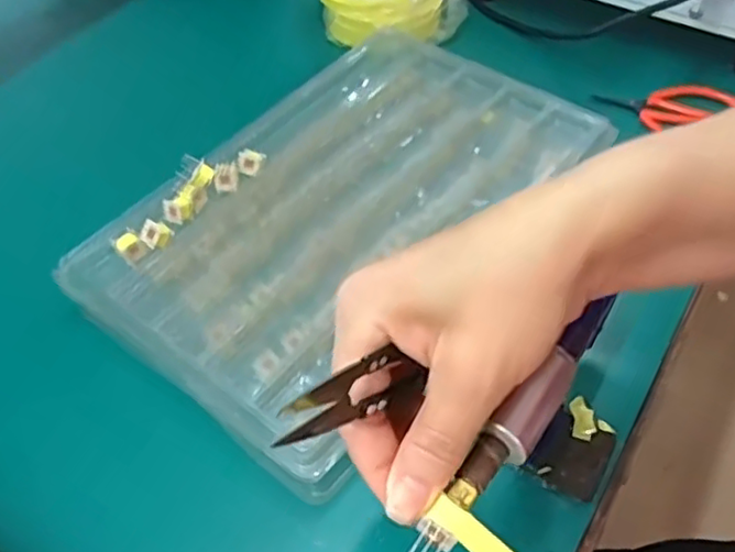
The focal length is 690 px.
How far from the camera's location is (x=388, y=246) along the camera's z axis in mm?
453

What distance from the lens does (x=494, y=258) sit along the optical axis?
8.60 inches

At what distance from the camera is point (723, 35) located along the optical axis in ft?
1.787

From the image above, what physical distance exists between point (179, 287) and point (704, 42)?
45.2 centimetres

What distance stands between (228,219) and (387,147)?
0.122m

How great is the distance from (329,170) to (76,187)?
0.307 meters

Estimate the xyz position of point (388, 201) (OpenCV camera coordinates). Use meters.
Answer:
(0.014, -0.050, 0.465)

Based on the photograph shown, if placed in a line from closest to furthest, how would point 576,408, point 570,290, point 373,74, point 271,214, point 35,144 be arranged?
point 570,290, point 576,408, point 271,214, point 373,74, point 35,144

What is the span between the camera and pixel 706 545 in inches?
22.45

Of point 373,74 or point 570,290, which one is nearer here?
point 570,290

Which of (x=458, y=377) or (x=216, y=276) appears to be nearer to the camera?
(x=458, y=377)

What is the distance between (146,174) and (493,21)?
374 millimetres

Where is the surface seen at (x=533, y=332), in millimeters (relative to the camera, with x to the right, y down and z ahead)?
(53, 18, 221)

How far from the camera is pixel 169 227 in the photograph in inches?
17.14

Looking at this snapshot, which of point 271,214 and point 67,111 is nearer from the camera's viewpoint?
point 271,214

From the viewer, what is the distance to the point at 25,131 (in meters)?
0.643

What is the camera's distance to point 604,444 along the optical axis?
1.226ft

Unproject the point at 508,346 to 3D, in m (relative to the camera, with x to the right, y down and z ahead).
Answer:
(0.045, 0.023, 0.221)

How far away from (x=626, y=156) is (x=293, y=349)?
8.97 inches

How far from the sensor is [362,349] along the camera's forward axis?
233 mm

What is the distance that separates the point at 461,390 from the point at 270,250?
0.825ft

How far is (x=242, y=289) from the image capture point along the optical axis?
0.431 meters

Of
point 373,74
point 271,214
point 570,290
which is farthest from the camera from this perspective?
point 373,74
